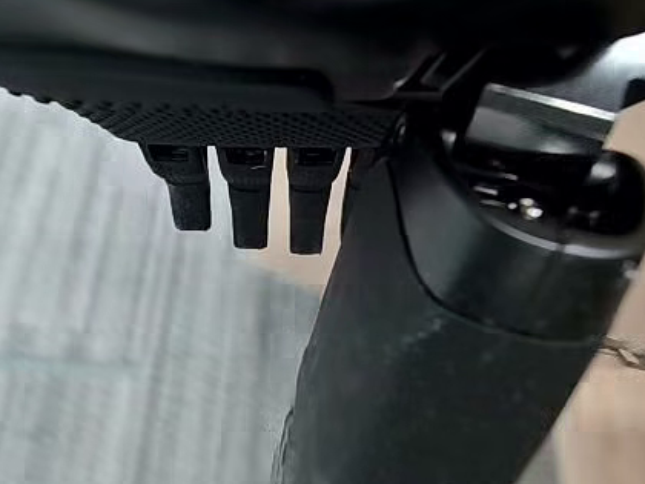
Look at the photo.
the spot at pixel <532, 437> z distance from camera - 0.072 m.
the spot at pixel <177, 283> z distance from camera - 0.538 m.
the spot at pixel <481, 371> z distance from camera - 0.065 m.
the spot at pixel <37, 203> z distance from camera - 0.555 m.
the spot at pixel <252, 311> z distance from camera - 0.536 m.
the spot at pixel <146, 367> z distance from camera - 0.497 m.
